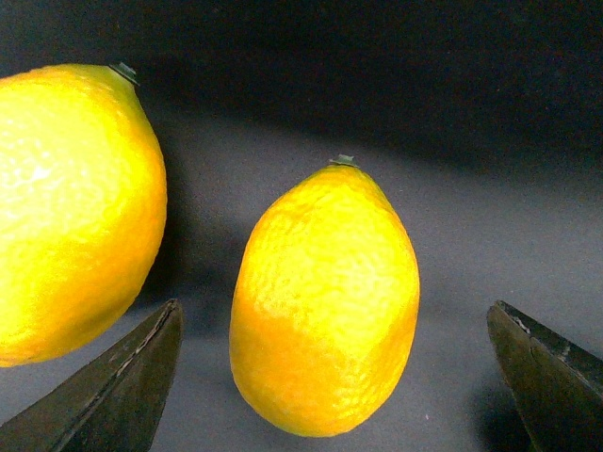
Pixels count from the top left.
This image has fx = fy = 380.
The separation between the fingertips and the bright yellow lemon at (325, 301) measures 1 centimeter.
